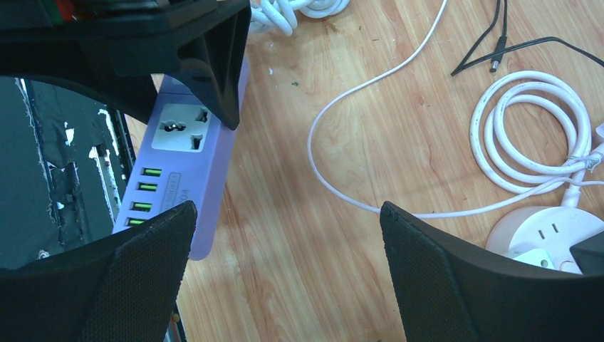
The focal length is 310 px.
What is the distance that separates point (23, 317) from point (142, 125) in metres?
0.24

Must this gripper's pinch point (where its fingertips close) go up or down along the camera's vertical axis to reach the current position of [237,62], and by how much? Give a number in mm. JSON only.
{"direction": "up", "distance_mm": 86}

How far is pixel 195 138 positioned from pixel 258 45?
13.5 cm

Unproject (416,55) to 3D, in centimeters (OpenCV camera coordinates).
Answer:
(11.0, -10.7, 28.7)

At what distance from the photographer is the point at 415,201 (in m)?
0.27

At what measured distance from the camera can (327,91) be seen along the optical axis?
0.920 ft

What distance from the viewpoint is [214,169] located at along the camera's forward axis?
0.617ft

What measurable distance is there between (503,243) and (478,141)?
3.59 inches

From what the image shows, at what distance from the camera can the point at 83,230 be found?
0.26m

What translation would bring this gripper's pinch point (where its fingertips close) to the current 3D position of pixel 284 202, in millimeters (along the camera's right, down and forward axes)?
(-7, 9, 118)

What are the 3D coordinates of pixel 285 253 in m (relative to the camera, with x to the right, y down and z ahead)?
(-0.011, 0.072, 0.261)

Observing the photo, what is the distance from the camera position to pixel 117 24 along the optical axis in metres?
0.09

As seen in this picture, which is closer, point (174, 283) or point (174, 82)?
point (174, 283)

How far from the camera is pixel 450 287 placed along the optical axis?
80 mm

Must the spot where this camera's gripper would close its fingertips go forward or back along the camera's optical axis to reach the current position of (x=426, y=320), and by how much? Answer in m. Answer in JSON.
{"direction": "back", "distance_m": 0.054}

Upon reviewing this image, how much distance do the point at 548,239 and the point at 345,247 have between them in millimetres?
160

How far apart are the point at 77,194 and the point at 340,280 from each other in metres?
0.24

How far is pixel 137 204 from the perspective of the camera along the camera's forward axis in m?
0.17

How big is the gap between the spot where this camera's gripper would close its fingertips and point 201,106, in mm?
96

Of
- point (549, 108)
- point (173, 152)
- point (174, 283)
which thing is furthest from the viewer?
point (549, 108)

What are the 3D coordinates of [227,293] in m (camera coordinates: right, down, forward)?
(-0.060, 0.104, 0.256)

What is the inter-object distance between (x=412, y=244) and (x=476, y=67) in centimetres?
25.4

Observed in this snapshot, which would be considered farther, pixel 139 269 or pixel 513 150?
pixel 513 150

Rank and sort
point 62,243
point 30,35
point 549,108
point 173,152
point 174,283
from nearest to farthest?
1. point 30,35
2. point 174,283
3. point 173,152
4. point 62,243
5. point 549,108

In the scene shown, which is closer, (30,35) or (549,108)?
(30,35)

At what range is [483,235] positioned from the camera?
0.27 metres

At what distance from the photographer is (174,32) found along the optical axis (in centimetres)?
9.4
